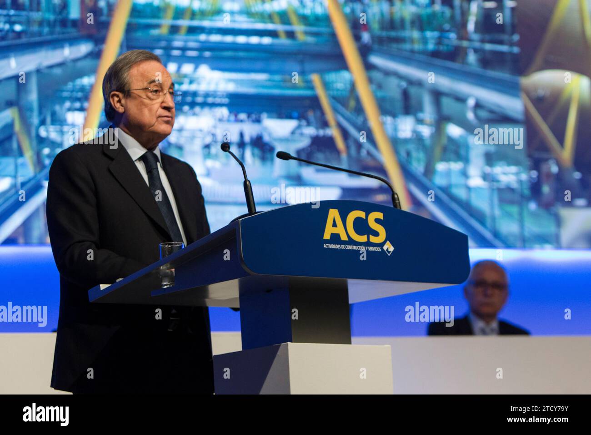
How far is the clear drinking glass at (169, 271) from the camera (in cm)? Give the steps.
Opposite edges: (171, 242), (172, 285)
Physical size parallel to the image plane ~ 9.2 cm
Size in the image = sqrt((172 - 171)**2 + (285 - 242)**2) = 43 px
Focal length ~ 1880 px
Depth = focal length * physical size / size in the image = 1880 * 9.2 / 43 = 402.2 cm
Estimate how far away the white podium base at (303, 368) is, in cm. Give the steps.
Opposite edges: (214, 367), (391, 367)
Physical size parallel to the image plane ~ 36.4 cm
Size in the image = 391 - 214 = 177 px
Depth = focal length * physical size / size in the image = 1880 * 36.4 / 177 = 386.6 cm
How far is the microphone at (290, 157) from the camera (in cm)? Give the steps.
Opposite edges: (276, 151), (400, 203)
Physical size parallel to the image plane ~ 29.5 cm
Size in the image = sqrt((400 - 276)**2 + (203 - 151)**2) = 134 px
Depth = focal length * physical size / size in the image = 1880 * 29.5 / 134 = 413.9 cm
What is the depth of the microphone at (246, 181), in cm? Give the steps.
Opposite edges: (227, 142), (240, 219)
Physical size parallel to the image plane ~ 16.7 cm
Size in the image = sqrt((240 - 227)**2 + (219 - 142)**2) = 78 px
Depth = focal length * physical size / size in the image = 1880 * 16.7 / 78 = 402.5 cm
